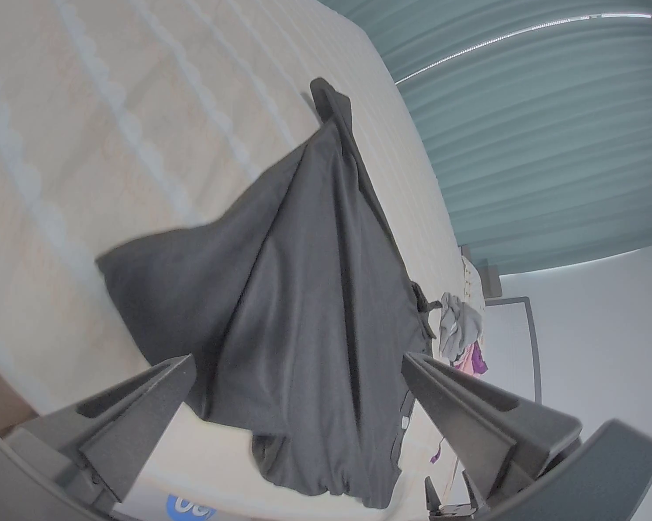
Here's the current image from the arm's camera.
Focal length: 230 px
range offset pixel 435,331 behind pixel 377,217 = 24 centimetres.
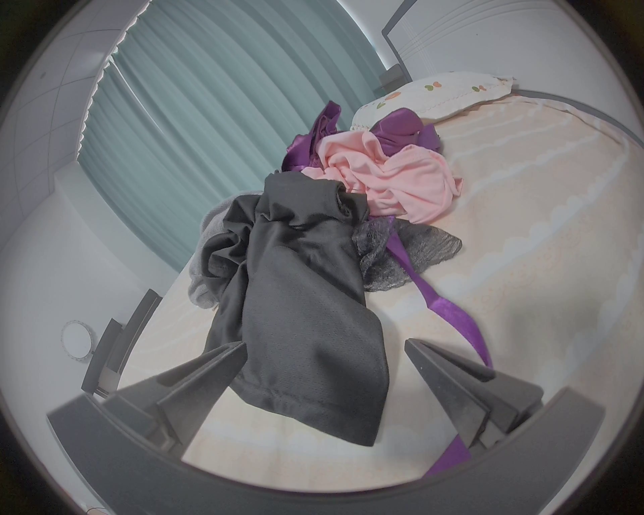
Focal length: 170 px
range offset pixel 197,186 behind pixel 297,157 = 116 centimetres.
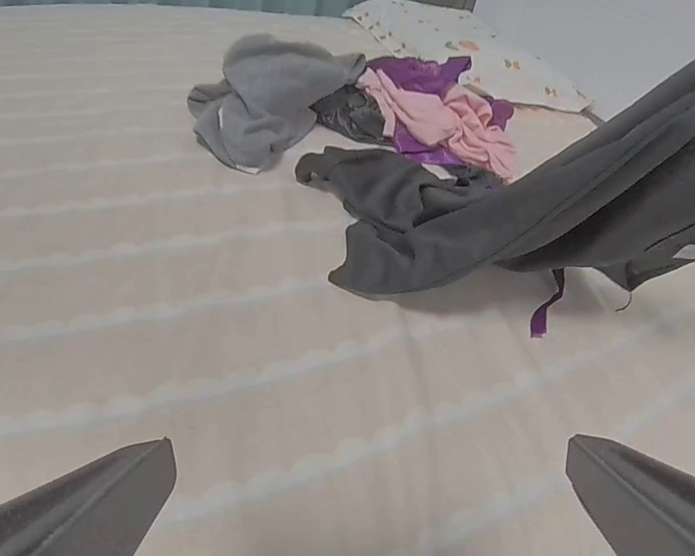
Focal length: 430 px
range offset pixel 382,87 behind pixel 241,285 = 24 centimetres.
